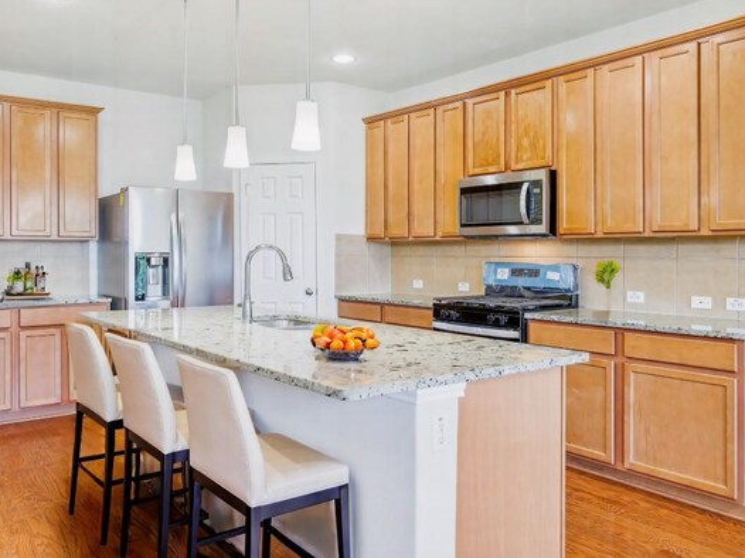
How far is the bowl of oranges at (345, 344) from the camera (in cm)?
211.9
